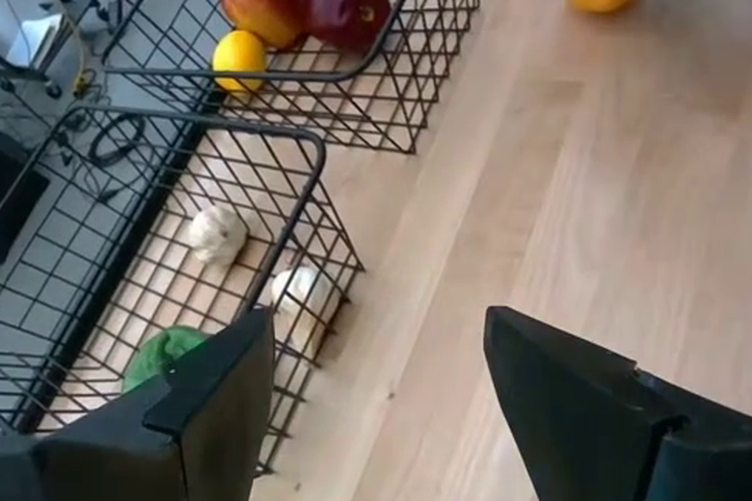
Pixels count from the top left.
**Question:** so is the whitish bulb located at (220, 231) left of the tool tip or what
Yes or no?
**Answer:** Yes

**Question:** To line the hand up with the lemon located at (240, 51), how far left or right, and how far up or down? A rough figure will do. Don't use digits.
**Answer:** Left by four inches; up by three inches

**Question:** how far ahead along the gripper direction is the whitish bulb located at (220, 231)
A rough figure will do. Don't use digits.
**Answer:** Eleven inches

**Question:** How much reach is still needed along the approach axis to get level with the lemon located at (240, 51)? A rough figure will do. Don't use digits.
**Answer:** Seventeen inches

